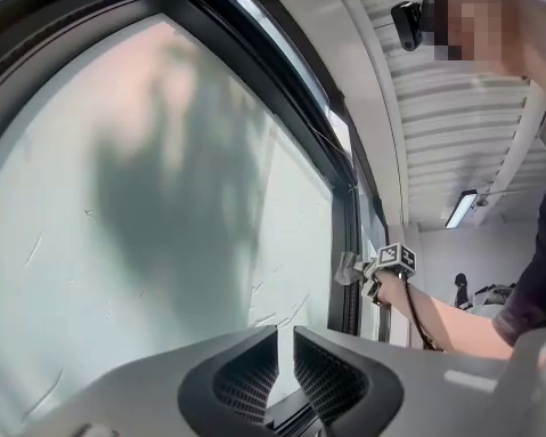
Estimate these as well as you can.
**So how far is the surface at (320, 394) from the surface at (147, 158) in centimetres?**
Close to 29.5 centimetres.

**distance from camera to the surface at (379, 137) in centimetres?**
It's roughly 137.9 centimetres from the lens.

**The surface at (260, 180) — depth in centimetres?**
It's 37.2 centimetres away.

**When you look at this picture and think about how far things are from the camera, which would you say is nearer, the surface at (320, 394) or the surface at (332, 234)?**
The surface at (320, 394) is nearer the lens.

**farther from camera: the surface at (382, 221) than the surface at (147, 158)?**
yep

